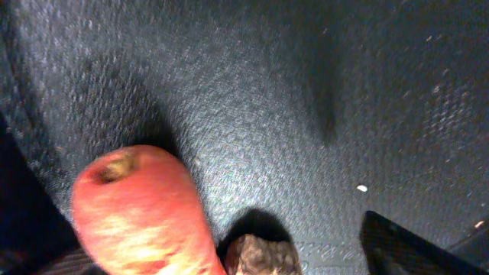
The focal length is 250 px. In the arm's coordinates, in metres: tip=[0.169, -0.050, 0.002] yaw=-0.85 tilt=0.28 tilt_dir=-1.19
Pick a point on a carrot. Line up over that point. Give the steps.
Carrot: pixel (141, 228)
Going straight down, the gripper lands at: (234, 200)
Offset right in the image ≈ -0.031 m
Offset up in the image ≈ 0.026 m, after correcting for the viewing angle (in raw pixels, the point is below the landing spot)
Image right, in the arm's axes = (cos(yaw), sin(yaw)) = (cos(-0.85), sin(-0.85)) = (0.660, -0.751)
Image up, in the arm's axes = (-sin(yaw), cos(yaw)) = (0.751, 0.660)
Move = offset right × image right + offset up × image up = -0.031 × (0.660, -0.751) + 0.026 × (0.751, 0.660) = (-0.001, 0.040) m
Target = tip + move = (0.169, -0.050) + (-0.001, 0.040) = (0.168, -0.010) m
Length of the move = √((-0.001)² + 0.040²) = 0.040 m
Lined up to begin with (within 0.02 m)? 0.040 ≥ 0.02, so no
